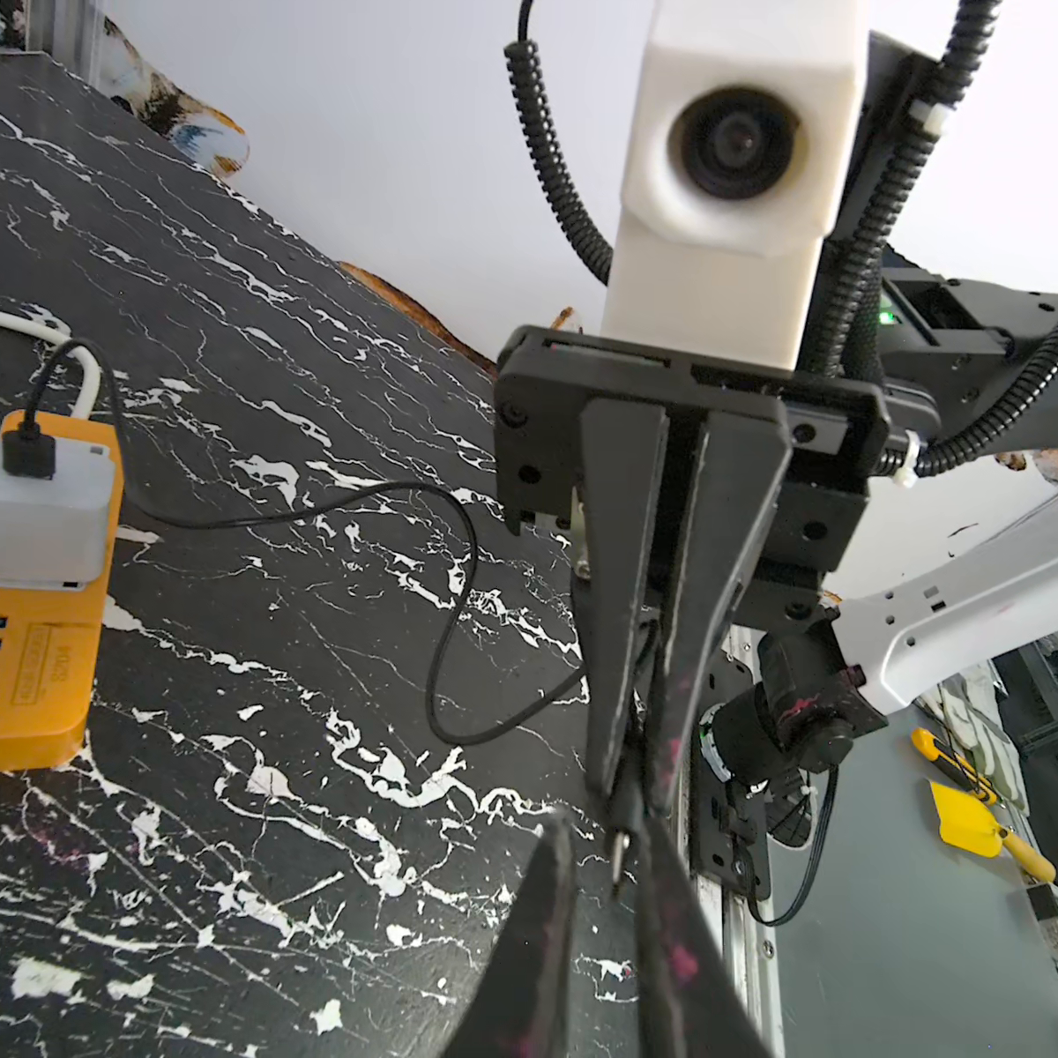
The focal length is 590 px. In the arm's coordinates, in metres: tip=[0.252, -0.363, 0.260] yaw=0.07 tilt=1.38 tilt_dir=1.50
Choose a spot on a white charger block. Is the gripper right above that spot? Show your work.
White charger block: pixel (25, 513)
Spot straight below the gripper: (609, 850)
Gap right in the picture ≈ -0.158 m
Gap up in the picture ≈ 0.137 m
Picture right, in the arm's axes = (cos(yaw), sin(yaw)) = (cos(0.07), sin(0.07)) = (0.998, 0.070)
Picture up, in the arm's axes = (-sin(yaw), cos(yaw)) = (-0.070, 0.998)
Move = gap right × picture right + gap up × picture up = -0.158 × (0.998, 0.070) + 0.137 × (-0.070, 0.998) = (-0.167, 0.126) m
New position = tip + move = (0.252, -0.363) + (-0.167, 0.126) = (0.085, -0.237) m
Length of the move = √((-0.167)² + 0.126²) = 0.209 m
Lined up (within 0.02 m)? 0.209 ≥ 0.02, so no
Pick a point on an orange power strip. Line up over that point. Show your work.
Orange power strip: pixel (11, 676)
Spot straight below the gripper: (609, 850)
Gap right in the picture ≈ -0.137 m
Gap up in the picture ≈ 0.101 m
Picture right, in the arm's axes = (cos(yaw), sin(yaw)) = (cos(0.07), sin(0.07)) = (0.998, 0.070)
Picture up, in the arm's axes = (-sin(yaw), cos(yaw)) = (-0.070, 0.998)
Move = gap right × picture right + gap up × picture up = -0.137 × (0.998, 0.070) + 0.101 × (-0.070, 0.998) = (-0.144, 0.091) m
New position = tip + move = (0.252, -0.363) + (-0.144, 0.091) = (0.108, -0.272) m
Length of the move = √((-0.144)² + 0.091²) = 0.170 m
Lined up before the move (within 0.02 m)? 0.170 ≥ 0.02, so no
